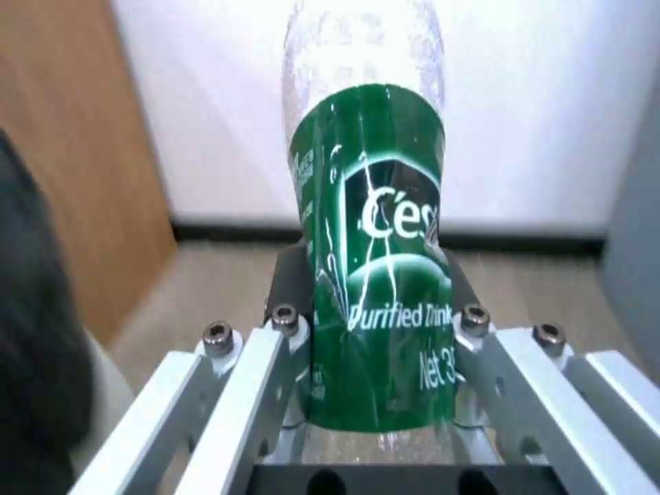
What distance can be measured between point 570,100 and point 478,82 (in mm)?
136

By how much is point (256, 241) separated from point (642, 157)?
66.5 cm

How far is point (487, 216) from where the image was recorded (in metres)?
0.60

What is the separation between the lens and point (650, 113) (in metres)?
0.48

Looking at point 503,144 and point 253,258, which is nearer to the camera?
point 503,144

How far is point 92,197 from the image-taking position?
0.53m

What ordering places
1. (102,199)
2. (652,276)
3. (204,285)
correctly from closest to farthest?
(652,276), (102,199), (204,285)

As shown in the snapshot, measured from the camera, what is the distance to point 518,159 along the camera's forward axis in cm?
54.6

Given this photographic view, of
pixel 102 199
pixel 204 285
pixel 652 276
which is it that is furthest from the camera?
pixel 204 285

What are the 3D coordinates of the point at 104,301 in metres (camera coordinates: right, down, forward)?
(-0.377, 0.064, 0.551)

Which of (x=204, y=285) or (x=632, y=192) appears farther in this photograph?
(x=204, y=285)

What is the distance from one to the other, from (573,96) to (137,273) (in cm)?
76.3

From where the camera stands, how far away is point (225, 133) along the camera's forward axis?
630 millimetres

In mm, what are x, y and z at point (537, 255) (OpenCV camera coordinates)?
(381, 7, 612)

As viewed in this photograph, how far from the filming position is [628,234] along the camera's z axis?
50.9 cm

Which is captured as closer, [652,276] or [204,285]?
[652,276]

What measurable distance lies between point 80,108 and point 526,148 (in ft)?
2.30

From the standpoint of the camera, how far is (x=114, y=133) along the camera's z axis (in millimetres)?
563

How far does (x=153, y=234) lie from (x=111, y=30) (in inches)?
10.77

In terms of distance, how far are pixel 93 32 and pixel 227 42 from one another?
0.664 ft

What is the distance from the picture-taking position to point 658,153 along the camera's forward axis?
45.5cm

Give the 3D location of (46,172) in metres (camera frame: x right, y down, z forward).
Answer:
(-0.394, -0.080, 0.458)

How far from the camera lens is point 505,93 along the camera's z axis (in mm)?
510
